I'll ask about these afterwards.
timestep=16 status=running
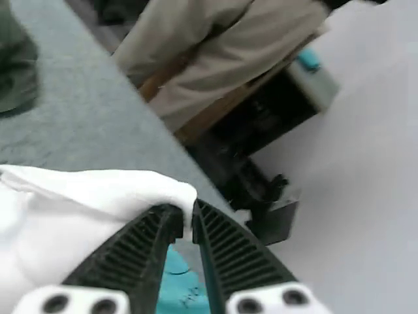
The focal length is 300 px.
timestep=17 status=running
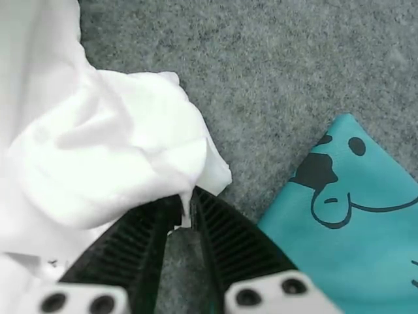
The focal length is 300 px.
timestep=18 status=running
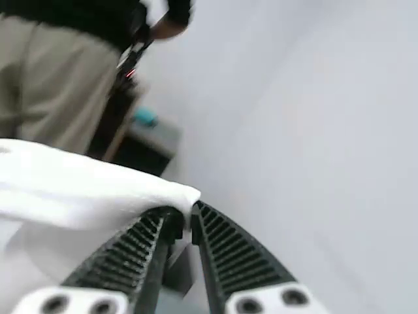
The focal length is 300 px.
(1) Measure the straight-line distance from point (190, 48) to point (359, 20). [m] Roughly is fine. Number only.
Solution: 0.9
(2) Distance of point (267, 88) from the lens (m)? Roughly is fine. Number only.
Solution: 1.2
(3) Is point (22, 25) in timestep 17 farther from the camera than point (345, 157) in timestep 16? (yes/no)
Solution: No
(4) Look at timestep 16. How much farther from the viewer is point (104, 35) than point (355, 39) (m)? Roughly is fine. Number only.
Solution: 0.3
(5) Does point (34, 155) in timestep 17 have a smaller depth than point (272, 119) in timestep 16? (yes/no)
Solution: Yes
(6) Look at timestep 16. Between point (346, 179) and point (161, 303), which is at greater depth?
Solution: point (346, 179)
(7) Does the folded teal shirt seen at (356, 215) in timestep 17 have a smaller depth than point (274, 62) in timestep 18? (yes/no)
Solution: Yes
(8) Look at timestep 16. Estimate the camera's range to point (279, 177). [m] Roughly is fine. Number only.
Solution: 1.5
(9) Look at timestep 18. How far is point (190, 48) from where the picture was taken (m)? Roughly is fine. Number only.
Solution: 1.6
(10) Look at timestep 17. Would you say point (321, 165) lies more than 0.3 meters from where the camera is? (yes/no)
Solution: No
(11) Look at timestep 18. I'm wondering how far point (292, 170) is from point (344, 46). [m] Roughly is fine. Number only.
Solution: 0.4
